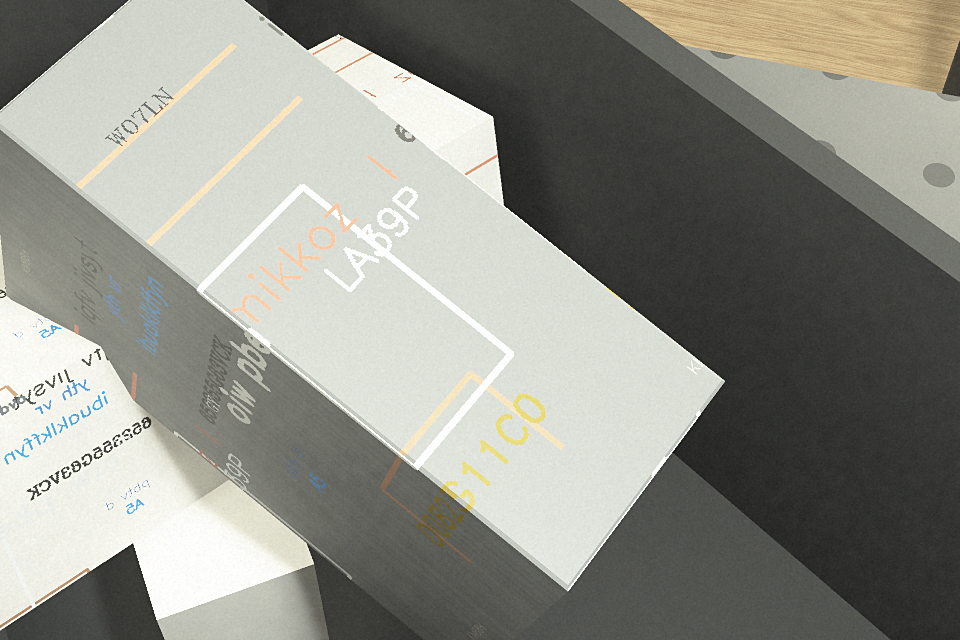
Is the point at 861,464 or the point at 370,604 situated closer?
the point at 861,464

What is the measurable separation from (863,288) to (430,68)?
0.171m

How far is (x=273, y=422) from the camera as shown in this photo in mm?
371

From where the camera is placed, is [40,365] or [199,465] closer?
[40,365]

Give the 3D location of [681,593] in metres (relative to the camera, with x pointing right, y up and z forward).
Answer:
(0.064, -0.088, 0.510)

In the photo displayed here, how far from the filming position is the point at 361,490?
1.203ft

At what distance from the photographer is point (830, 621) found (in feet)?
1.655

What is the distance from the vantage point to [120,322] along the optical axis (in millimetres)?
387

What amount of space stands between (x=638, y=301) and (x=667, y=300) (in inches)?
0.62

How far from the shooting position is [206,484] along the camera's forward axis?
459 mm

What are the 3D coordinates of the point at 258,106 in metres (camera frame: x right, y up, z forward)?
(-0.050, 0.048, 0.362)

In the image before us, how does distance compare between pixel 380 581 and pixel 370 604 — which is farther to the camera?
pixel 370 604

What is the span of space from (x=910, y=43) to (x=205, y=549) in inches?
61.38

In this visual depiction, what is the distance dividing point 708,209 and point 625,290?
0.068 metres

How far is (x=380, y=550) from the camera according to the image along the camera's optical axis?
388 mm

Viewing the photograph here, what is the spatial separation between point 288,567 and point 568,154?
5.75 inches

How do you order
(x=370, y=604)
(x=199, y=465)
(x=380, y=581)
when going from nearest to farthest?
(x=380, y=581) < (x=199, y=465) < (x=370, y=604)

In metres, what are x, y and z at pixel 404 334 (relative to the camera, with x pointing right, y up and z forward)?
(-0.016, -0.003, 0.347)

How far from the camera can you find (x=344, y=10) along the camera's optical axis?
1.744 feet

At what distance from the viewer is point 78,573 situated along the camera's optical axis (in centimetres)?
44.0

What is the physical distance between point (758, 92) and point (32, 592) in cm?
35.2

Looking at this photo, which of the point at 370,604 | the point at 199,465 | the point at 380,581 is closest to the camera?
the point at 380,581

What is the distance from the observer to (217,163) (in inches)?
13.92
